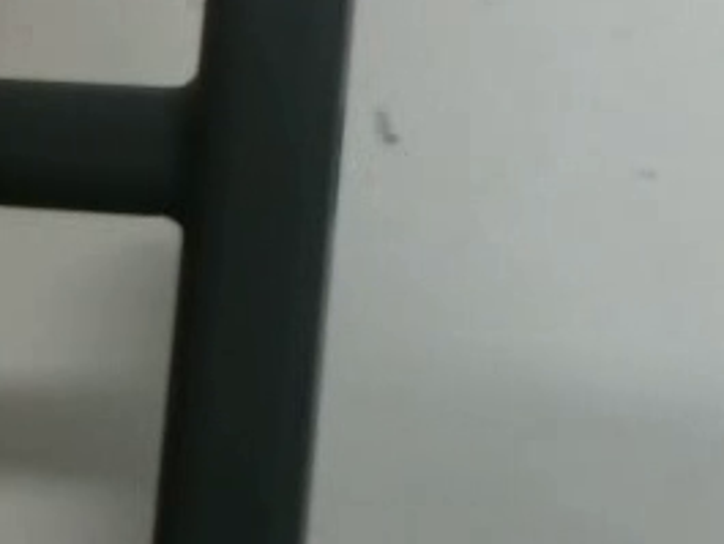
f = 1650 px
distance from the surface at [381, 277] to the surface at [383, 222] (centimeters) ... 0.8
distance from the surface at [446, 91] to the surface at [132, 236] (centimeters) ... 5.0
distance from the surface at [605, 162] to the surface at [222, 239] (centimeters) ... 9.8
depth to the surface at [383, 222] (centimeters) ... 23.8
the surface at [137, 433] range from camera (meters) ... 0.237
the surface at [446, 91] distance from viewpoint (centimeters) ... 24.0
